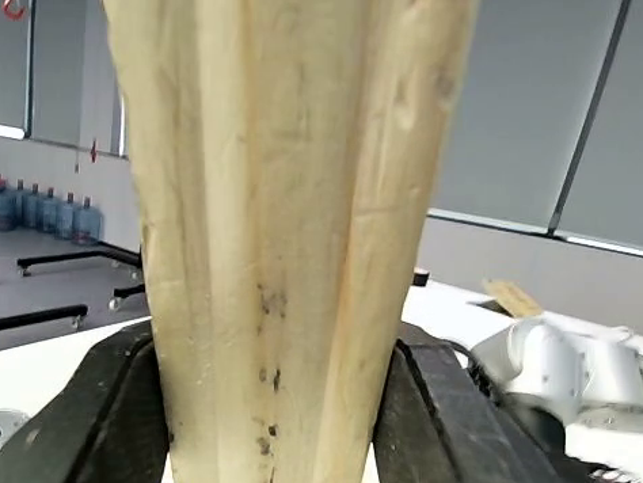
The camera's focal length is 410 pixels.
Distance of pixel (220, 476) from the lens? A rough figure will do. 8 cm
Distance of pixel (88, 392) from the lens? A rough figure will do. 6 cm
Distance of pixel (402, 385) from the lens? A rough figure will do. 7 cm
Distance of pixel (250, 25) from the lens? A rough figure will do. 5 cm
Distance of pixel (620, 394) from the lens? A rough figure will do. 27 cm
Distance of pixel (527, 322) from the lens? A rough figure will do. 29 cm
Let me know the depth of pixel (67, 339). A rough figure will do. 48 cm
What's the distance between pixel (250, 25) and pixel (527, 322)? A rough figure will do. 29 cm
